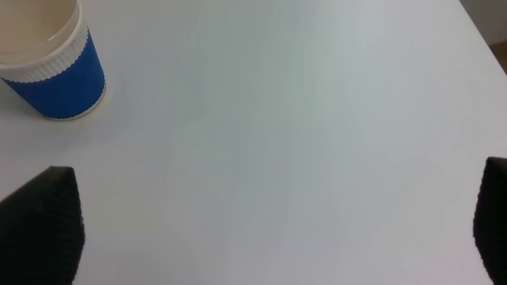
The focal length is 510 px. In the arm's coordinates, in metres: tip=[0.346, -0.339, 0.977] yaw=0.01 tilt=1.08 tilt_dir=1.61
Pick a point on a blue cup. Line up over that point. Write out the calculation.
Blue cup: at (55, 70)
Spot straight below the gripper: below the image
Gap right in the image ≈ -0.152 m
Gap up in the image ≈ 0.178 m
Image right, in the arm's axes = (cos(yaw), sin(yaw)) = (cos(0.01), sin(0.01)) = (1.000, 0.010)
Image up, in the arm's axes = (-sin(yaw), cos(yaw)) = (-0.010, 1.000)
Move = gap right × image right + gap up × image up = -0.152 × (1.000, 0.010) + 0.178 × (-0.010, 1.000) = (-0.154, 0.176) m
Target = tip + move = (0.346, -0.339) + (-0.154, 0.176) = (0.192, -0.163) m
Distance to move = √((-0.154)² + 0.176²) = 0.234 m
Already lined up (within 0.02 m)? 0.234 ≥ 0.02, so no
